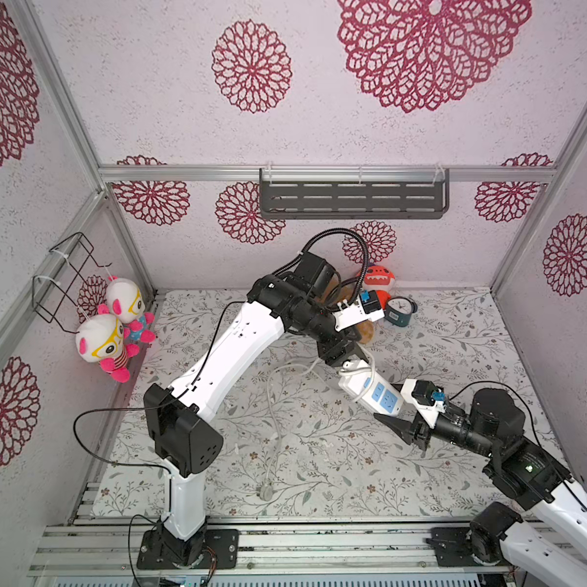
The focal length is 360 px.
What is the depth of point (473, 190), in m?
1.010
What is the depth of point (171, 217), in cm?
106.3
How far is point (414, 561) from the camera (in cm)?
74.9
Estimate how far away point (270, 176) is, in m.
0.945
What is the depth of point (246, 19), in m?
0.719
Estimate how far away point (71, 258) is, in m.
0.818
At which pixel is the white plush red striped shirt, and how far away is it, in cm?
(100, 338), 86.2 cm
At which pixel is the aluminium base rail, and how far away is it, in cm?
(88, 547), 77.8 cm
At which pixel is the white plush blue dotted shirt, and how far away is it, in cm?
(125, 300), 94.9 cm
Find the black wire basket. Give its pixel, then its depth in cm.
(54, 289), 76.4 cm
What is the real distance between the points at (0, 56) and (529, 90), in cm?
107.2
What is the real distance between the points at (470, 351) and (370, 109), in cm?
71.2
